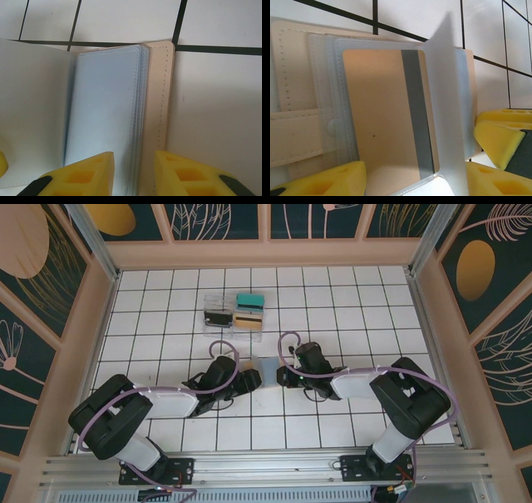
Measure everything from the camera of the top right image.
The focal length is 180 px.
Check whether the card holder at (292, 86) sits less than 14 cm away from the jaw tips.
Yes.
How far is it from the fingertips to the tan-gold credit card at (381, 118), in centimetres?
3.4 cm.
